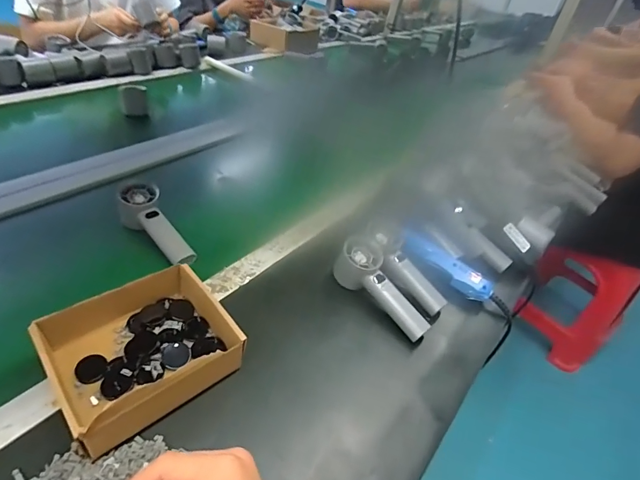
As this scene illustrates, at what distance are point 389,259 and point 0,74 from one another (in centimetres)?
96.9

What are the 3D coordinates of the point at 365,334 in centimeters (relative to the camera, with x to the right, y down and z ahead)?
(6.0, 12.3, 51.0)

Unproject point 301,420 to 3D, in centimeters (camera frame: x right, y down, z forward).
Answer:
(-2.0, 19.9, 42.9)

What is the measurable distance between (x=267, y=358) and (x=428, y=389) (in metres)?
0.19

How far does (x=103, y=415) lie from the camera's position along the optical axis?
317 mm

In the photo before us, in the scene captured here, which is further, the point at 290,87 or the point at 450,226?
the point at 290,87

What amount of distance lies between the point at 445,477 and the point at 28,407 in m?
1.20

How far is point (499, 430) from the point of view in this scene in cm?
119.7

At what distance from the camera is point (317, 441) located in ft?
1.36

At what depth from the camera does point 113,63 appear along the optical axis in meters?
1.04

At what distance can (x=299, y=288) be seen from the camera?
0.54m

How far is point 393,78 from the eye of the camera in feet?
5.08

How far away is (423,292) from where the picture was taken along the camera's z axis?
1.813 feet

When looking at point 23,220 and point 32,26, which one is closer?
point 23,220

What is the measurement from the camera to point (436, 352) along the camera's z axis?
496mm

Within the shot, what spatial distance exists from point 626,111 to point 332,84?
0.96 m

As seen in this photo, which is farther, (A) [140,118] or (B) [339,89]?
(B) [339,89]

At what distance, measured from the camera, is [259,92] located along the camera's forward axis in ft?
4.54

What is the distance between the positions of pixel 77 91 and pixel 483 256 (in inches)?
40.31

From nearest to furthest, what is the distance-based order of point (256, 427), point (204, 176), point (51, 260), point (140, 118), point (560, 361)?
1. point (256, 427)
2. point (51, 260)
3. point (204, 176)
4. point (140, 118)
5. point (560, 361)

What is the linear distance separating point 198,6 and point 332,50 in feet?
2.08

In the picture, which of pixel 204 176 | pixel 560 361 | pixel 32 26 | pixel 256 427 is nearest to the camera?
pixel 256 427

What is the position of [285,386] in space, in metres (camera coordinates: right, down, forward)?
(-0.039, 0.169, 0.449)
